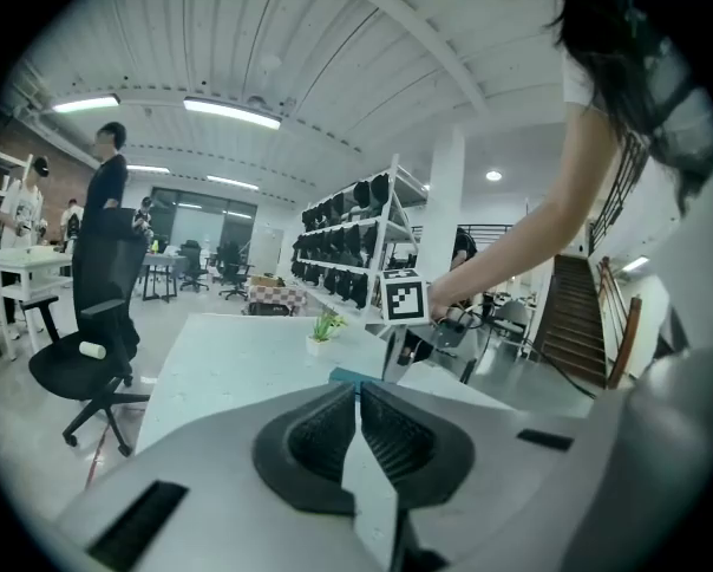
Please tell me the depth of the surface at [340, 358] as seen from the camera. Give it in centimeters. about 45.6cm
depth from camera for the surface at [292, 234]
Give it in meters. about 4.916m
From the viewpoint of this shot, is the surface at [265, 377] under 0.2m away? no
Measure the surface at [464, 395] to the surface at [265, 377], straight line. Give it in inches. about 18.1in
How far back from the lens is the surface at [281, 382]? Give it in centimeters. about 30.5cm
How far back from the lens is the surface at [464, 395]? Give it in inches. about 14.0in
